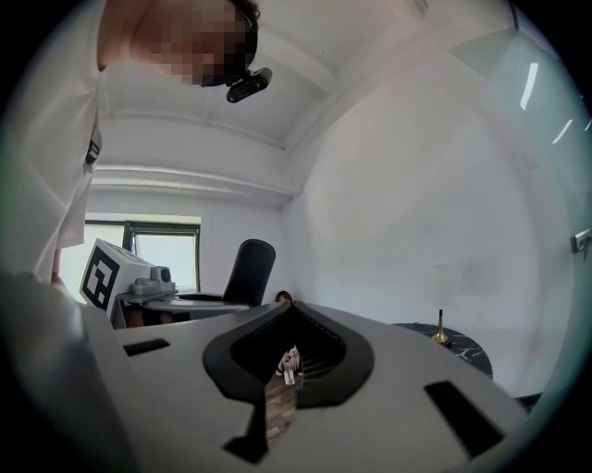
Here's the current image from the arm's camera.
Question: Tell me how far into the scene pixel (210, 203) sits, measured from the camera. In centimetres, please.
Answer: 147.4

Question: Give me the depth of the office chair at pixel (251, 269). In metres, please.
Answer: 0.149

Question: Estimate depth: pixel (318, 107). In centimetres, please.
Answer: 141.6

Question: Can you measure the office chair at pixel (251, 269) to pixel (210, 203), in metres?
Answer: 1.687

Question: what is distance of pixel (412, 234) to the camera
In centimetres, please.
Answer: 70.6

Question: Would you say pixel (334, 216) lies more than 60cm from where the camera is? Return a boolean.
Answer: True

